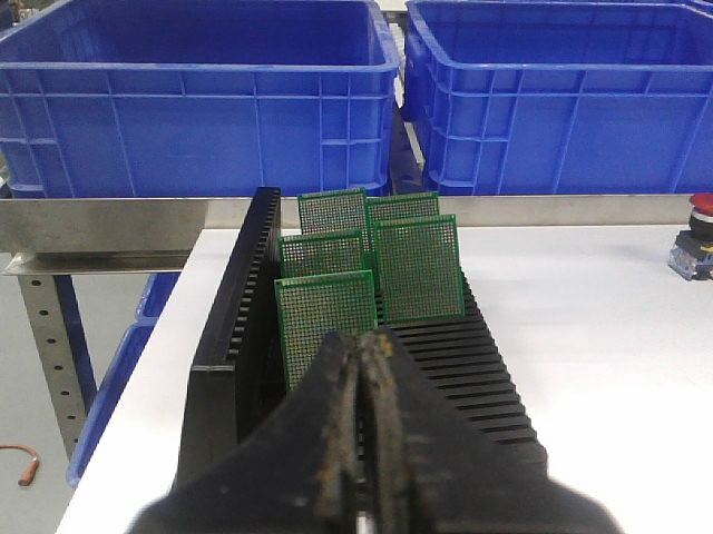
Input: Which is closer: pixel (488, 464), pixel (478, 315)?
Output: Pixel (488, 464)
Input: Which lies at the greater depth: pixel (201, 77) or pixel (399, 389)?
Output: Pixel (201, 77)
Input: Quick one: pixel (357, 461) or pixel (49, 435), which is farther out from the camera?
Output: Pixel (49, 435)
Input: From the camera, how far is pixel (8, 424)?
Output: About 130 cm
